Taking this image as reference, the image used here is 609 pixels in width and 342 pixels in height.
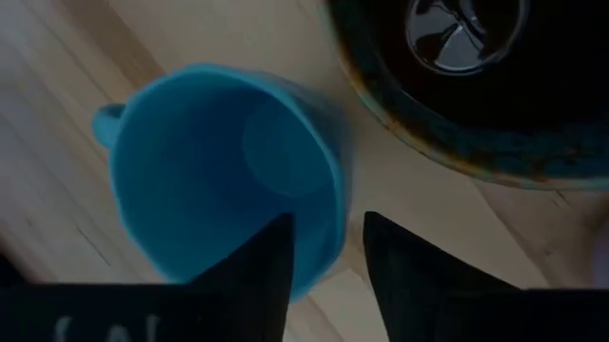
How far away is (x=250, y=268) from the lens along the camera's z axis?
0.066 meters

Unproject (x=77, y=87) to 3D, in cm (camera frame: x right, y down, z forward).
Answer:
(-16.9, -6.4, 22.5)

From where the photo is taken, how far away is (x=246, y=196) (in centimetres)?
17.7

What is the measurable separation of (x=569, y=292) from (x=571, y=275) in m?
0.189

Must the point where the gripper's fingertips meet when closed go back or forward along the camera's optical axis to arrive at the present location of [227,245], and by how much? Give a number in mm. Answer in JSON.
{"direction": "forward", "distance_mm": 36}

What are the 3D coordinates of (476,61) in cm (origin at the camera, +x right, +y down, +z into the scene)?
(8.3, -5.5, 15.0)

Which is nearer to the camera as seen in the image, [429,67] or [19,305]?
[19,305]

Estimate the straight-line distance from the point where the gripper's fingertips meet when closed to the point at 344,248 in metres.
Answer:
0.103

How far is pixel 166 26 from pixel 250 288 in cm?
19.4

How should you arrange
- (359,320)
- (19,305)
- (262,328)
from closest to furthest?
(19,305)
(262,328)
(359,320)

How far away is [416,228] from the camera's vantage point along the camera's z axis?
190 millimetres

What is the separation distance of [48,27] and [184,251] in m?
0.208

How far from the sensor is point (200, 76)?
99mm

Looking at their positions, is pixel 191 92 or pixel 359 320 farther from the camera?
pixel 359 320

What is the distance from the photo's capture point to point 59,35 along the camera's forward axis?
216mm

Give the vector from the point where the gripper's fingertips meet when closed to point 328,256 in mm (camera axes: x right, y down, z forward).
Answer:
(-3, 9, -5)

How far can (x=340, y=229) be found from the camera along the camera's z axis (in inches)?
3.95

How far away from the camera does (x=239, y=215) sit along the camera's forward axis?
164mm

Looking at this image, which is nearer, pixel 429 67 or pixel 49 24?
pixel 429 67

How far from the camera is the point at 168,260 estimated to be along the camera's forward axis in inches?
4.83

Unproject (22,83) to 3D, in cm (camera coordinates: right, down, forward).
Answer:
(-22.0, -7.1, 23.7)

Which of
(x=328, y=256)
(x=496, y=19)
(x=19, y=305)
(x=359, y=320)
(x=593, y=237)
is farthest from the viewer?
(x=359, y=320)

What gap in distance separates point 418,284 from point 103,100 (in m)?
0.245

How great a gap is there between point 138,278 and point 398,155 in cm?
24.1

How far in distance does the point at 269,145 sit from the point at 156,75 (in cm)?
9.5

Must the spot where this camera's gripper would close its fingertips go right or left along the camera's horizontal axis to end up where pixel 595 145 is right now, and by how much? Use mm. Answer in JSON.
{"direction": "right", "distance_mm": 56}

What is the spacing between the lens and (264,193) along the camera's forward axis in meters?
0.187
